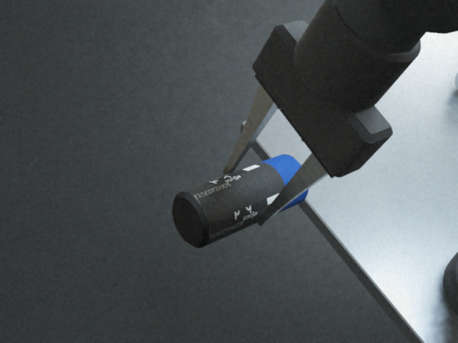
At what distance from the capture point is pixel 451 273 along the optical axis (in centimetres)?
67.5

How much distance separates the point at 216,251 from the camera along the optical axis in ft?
4.945

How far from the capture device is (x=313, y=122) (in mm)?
443

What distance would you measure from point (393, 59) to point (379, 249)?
1.289 feet

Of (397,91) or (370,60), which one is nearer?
(370,60)

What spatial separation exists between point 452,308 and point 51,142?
1273 millimetres

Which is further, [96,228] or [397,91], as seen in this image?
[96,228]

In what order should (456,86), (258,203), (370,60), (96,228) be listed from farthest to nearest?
(96,228) > (456,86) > (258,203) > (370,60)

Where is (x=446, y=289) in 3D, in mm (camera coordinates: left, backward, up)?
(-252, -687, -137)

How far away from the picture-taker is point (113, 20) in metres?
1.938

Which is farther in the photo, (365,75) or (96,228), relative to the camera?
(96,228)

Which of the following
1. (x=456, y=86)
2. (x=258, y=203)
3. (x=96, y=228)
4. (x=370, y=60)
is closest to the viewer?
(x=370, y=60)

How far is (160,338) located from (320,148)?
3.449ft

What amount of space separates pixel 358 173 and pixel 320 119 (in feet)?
1.192

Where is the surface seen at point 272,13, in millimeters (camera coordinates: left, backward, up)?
(-144, -1972, 527)

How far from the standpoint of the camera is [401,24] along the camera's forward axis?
36.0 centimetres

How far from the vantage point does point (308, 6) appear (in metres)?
1.993

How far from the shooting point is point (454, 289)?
666mm

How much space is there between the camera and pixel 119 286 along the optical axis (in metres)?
1.453

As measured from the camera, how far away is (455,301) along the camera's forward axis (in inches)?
26.37

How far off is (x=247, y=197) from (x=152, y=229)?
1.033m

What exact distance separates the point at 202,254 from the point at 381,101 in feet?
2.554

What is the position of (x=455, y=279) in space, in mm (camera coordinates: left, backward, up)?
(-256, -669, -122)
